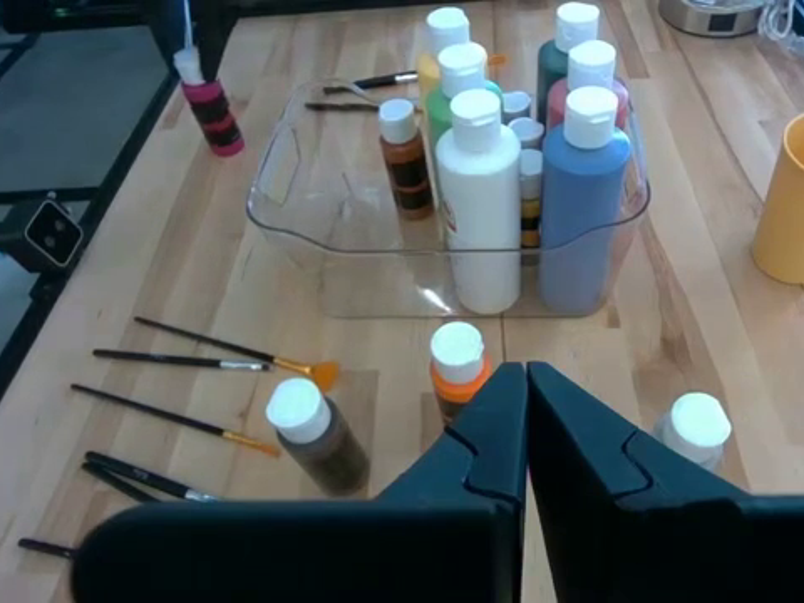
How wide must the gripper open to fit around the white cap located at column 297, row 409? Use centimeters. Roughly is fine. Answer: 3 centimetres
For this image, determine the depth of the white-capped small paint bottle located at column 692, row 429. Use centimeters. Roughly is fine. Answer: 24 centimetres
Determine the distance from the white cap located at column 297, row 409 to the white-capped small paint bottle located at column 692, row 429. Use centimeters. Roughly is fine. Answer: 19 centimetres
